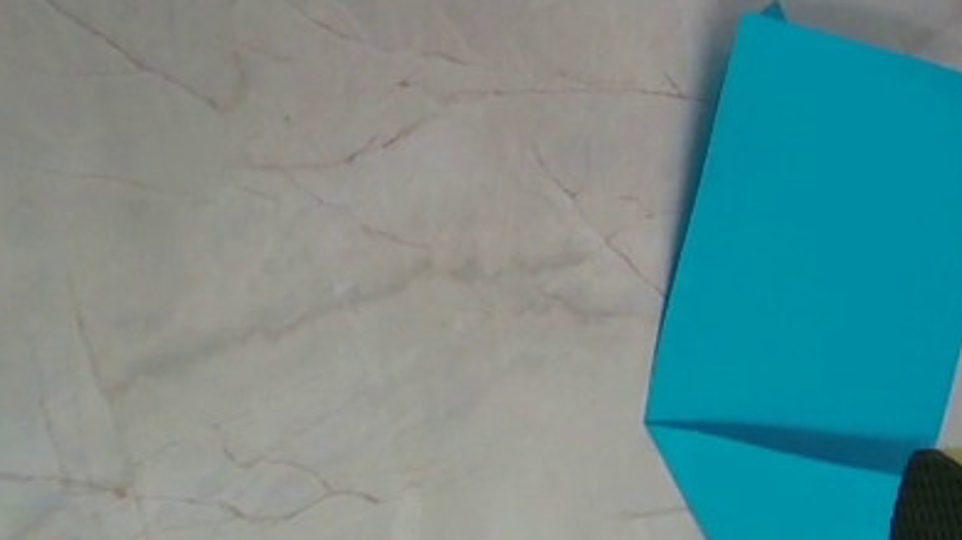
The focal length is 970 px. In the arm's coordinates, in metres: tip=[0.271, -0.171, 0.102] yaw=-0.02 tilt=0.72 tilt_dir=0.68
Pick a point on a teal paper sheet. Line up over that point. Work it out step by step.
Teal paper sheet: pixel (857, 159)
Where the gripper would land: (132, 340)
Offset right in the image ≈ 0.180 m
Offset up in the image ≈ 0.027 m
Image right, in the arm's axes = (cos(yaw), sin(yaw)) = (cos(-0.02), sin(-0.02)) = (1.000, -0.020)
Image up, in the arm's axes = (-sin(yaw), cos(yaw)) = (0.020, 1.000)
Move = offset right · image right + offset up · image up = 0.180 · (1.000, -0.020) + 0.027 · (0.020, 1.000) = (0.181, 0.023) m
New position = tip + move = (0.271, -0.171) + (0.181, 0.023) = (0.452, -0.148) m
Length of the move = √(0.181² + 0.023²) = 0.182 m
Lined up before the move (within 0.02 m)? 0.182 ≥ 0.02, so no
